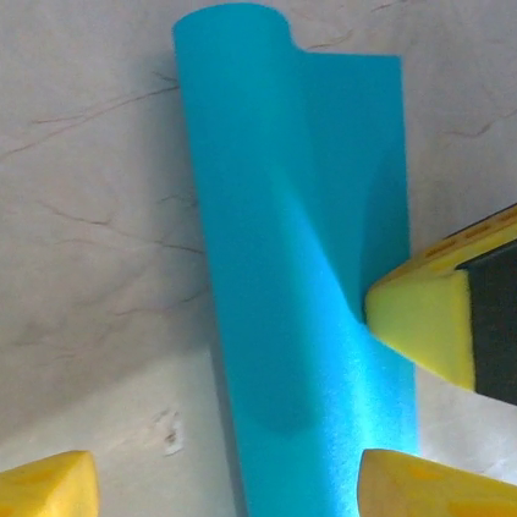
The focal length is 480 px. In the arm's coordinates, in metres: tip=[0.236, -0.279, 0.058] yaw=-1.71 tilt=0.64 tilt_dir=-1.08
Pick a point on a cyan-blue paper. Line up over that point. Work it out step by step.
Cyan-blue paper: at (296, 131)
Spot straight below the gripper: (147, 416)
Gap right in the image ≈ 0.030 m
Gap up in the image ≈ 0.072 m
Image right, in the arm's axes = (cos(yaw), sin(yaw)) = (cos(-1.71), sin(-1.71)) = (-0.139, -0.990)
Image up, in the arm's axes = (-sin(yaw), cos(yaw)) = (0.990, -0.139)
Move = gap right × image right + gap up × image up = 0.030 × (-0.139, -0.990) + 0.072 × (0.990, -0.139) = (0.067, -0.040) m
Target = tip + move = (0.236, -0.279) + (0.067, -0.040) = (0.303, -0.319) m
Length of the move = √(0.067² + (-0.040)²) = 0.078 m
Lined up before moving (within 0.02 m)? 0.078 ≥ 0.02, so no
